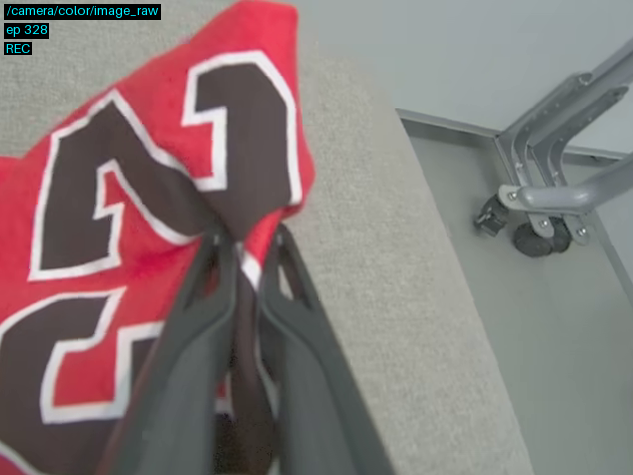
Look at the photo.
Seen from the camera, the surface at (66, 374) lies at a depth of three inches.
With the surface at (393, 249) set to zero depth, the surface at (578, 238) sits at twenty-five inches.
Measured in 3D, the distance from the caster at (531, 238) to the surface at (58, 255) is thirty-three inches.
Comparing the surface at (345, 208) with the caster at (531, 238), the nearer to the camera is the surface at (345, 208).
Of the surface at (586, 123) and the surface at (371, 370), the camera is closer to the surface at (371, 370).
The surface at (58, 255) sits four inches from the camera.
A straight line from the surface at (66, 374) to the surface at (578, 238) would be thirty-seven inches long.
